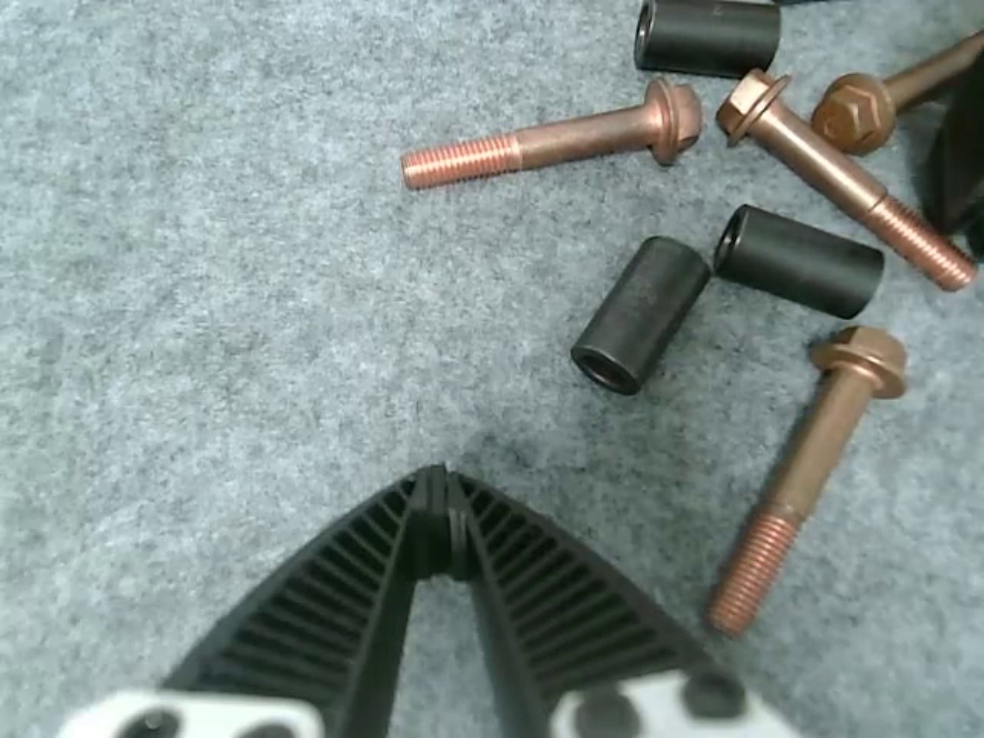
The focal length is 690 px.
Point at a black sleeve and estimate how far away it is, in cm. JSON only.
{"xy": [638, 315], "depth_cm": 15.4}
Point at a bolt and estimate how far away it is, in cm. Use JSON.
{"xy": [804, 477], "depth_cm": 15.1}
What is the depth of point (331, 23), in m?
0.19
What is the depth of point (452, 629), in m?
0.15
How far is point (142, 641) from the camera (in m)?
0.14
